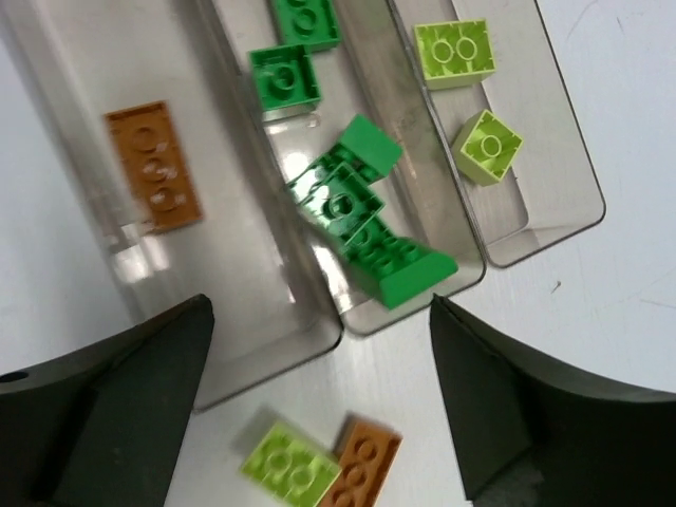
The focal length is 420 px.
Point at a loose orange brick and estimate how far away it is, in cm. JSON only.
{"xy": [363, 461], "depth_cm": 24.4}
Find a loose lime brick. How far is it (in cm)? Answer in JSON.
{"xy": [282, 463], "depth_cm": 22.3}
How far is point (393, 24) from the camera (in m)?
0.193
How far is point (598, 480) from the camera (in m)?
0.059
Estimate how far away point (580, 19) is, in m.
0.287
